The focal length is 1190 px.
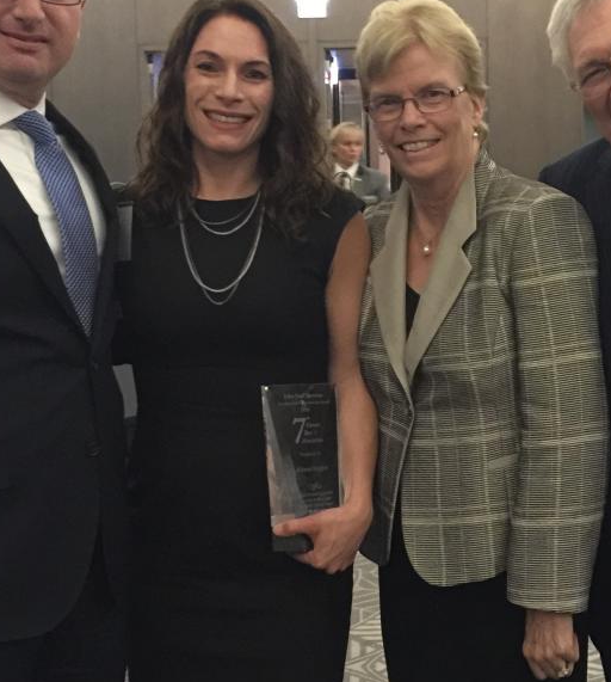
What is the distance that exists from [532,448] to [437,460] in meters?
0.15

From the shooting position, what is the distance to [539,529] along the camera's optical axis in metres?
1.74

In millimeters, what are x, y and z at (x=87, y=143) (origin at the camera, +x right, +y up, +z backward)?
(-368, 333, -2078)

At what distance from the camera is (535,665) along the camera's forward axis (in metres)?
1.82

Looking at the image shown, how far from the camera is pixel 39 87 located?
194 cm

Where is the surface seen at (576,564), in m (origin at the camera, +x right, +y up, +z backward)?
(0.41, -0.33, -1.75)

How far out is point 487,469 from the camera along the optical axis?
1.80m

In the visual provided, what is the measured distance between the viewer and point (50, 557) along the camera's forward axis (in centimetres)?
184

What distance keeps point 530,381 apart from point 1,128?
901 millimetres

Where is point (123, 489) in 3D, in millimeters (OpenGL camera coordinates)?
(-299, -245, -1980)

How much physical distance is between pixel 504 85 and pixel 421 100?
7.64 metres

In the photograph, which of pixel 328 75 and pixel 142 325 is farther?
pixel 328 75

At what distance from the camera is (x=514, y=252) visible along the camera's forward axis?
5.90 feet

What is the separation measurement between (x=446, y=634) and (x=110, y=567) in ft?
1.81

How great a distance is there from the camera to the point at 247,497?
6.41ft

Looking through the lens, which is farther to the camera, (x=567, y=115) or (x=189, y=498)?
(x=567, y=115)

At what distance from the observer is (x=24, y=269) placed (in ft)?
5.90

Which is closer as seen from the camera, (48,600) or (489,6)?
(48,600)

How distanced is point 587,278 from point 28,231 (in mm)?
834

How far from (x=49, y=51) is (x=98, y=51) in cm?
771

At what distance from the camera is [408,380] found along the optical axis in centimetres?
184
